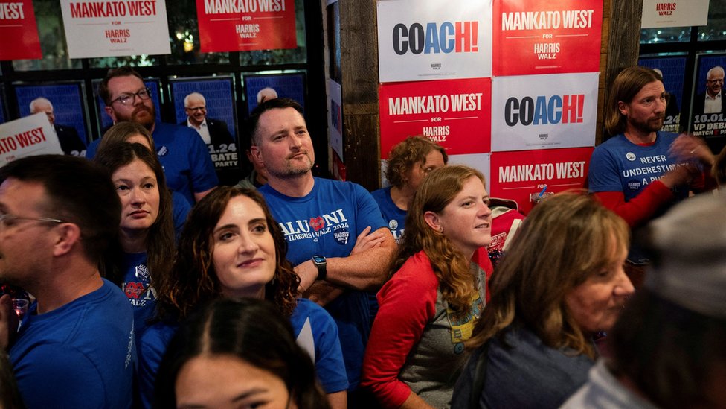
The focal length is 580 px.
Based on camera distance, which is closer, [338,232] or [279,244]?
[279,244]

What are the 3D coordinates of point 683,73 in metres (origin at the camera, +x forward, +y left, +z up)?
(4.95, -2.75, 1.12)

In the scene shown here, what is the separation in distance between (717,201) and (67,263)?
5.35 ft

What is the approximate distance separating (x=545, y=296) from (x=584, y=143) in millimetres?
2787

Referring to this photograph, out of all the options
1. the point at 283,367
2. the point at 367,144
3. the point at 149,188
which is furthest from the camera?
the point at 367,144

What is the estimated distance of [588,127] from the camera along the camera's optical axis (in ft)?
12.8

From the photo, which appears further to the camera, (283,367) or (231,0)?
(231,0)

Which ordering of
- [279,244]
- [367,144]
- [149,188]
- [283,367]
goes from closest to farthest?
[283,367] → [279,244] → [149,188] → [367,144]

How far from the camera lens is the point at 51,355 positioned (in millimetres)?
1485

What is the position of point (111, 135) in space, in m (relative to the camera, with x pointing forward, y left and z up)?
(2.99, 1.30, 0.36)

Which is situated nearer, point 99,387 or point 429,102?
point 99,387

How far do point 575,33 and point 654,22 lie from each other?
136 cm

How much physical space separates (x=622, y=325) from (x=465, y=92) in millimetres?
3065

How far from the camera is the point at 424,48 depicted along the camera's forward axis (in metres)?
3.58

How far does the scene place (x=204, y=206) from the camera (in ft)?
6.25

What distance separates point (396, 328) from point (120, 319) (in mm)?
909

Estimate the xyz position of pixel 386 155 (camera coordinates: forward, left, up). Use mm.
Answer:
(3697, -150, 314)

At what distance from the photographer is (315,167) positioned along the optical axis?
179 inches

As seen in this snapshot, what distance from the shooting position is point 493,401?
142 cm

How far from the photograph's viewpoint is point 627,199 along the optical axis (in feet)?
11.7

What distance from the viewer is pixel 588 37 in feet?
12.4

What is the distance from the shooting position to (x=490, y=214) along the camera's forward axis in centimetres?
231

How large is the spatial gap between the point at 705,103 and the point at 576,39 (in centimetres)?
204
